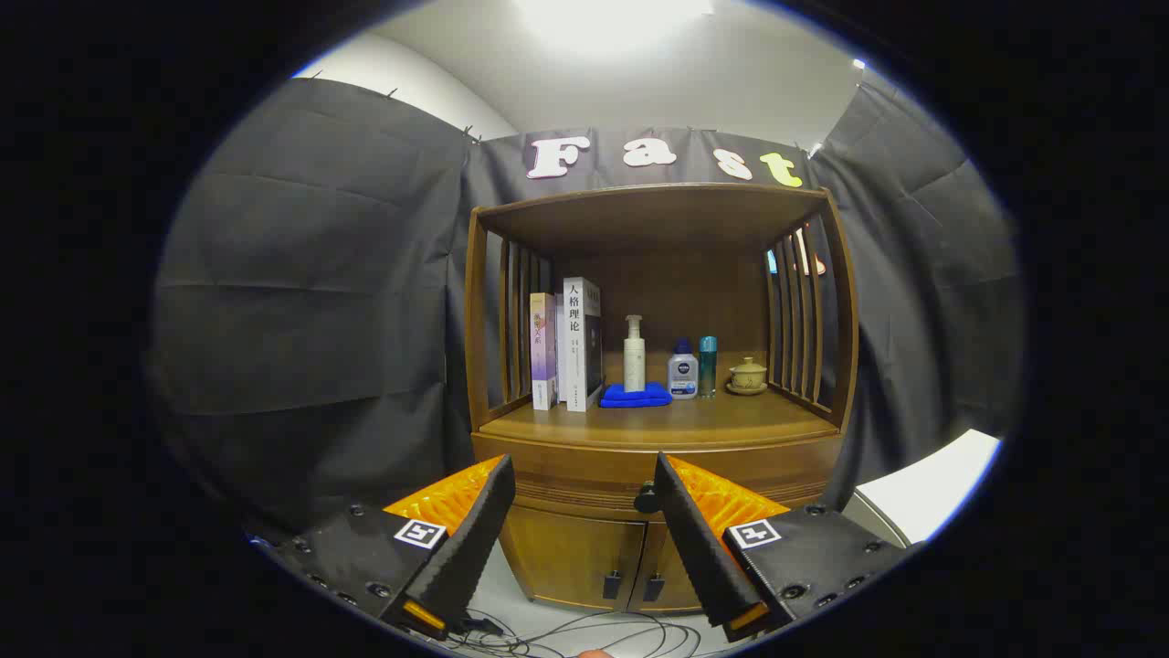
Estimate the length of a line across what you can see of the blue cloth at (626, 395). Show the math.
True size ≈ 12.6 cm
Opposite edges: (601, 397), (668, 393)
Size in pixels = √((668 - 601)² + (397 - 393)²) = 67 px
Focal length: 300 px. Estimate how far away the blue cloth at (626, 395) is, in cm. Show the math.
Distance from the camera = focal length × true size / size in pixels = 300 × 12.6 / 67 = 56.4 cm
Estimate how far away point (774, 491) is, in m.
0.310
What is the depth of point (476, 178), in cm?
100.9
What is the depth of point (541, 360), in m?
0.536
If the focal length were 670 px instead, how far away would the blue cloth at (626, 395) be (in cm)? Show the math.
Distance from the camera = focal length × true size / size in pixels = 670 × 12.6 / 67 = 126.0 cm
